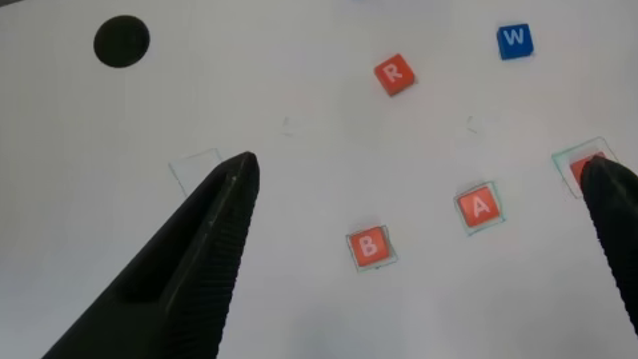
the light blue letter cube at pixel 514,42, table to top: 0.7 in
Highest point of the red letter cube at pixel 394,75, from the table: 0.6 in
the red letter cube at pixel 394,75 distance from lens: 16.7 in
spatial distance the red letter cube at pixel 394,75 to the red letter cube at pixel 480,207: 6.0 in
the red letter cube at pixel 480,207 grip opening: 1.4 in
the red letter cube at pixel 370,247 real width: 1.3 in
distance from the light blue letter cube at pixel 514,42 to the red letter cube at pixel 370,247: 9.8 in
